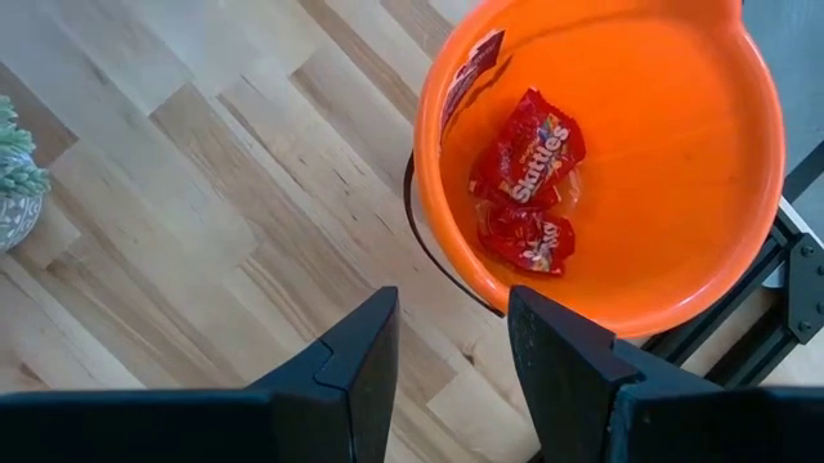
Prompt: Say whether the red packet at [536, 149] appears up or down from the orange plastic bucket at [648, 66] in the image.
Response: down

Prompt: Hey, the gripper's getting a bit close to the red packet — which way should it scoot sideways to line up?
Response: right

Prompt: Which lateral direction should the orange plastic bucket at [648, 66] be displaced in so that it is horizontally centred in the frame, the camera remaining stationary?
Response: left

